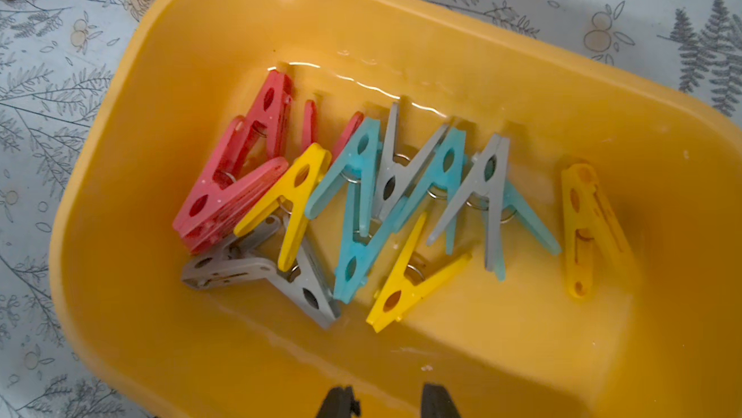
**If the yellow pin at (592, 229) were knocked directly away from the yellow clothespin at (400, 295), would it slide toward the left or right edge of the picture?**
right

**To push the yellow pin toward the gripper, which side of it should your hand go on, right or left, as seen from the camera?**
right

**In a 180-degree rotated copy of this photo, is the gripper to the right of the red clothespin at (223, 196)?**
no

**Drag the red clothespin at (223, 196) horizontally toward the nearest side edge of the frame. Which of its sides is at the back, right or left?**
right

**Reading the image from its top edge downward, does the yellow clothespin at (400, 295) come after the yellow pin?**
yes

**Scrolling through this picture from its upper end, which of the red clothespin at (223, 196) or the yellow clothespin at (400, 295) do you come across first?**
the red clothespin

